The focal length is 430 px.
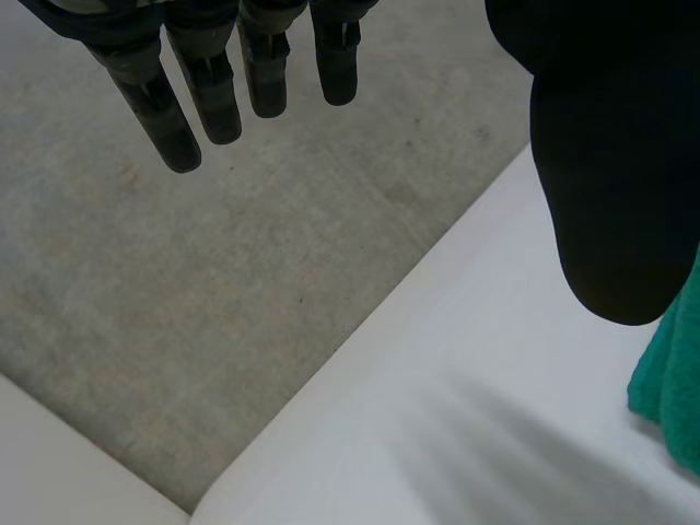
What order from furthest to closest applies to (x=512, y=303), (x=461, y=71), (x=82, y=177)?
(x=461, y=71)
(x=82, y=177)
(x=512, y=303)

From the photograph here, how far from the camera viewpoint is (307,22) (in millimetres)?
661

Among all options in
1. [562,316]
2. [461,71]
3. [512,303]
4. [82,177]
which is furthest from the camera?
[461,71]

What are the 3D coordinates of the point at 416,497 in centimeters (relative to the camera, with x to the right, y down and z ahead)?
(4.8, 17.0, 31.4)

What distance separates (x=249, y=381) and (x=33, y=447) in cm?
28.3

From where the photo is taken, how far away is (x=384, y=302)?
0.704m

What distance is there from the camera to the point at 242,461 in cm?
64.7

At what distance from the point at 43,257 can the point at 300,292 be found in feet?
1.206

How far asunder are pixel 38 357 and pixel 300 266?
15.54 inches

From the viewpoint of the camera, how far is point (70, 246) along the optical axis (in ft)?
1.993

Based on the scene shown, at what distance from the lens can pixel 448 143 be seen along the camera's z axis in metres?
0.726

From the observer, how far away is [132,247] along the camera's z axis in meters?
0.626

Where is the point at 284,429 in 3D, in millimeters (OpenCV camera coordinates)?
(-95, 233, 612)

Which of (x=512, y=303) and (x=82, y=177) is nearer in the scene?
(x=512, y=303)

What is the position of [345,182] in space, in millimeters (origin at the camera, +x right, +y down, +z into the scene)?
(-10, -135, 691)

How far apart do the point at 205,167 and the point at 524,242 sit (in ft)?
1.510

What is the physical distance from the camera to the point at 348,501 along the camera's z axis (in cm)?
37.2

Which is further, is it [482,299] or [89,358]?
[89,358]

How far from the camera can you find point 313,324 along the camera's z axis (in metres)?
0.693

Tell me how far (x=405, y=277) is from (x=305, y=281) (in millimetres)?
167

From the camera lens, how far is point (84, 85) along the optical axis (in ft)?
1.963

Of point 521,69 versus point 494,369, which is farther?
point 521,69

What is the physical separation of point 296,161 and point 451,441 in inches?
18.97
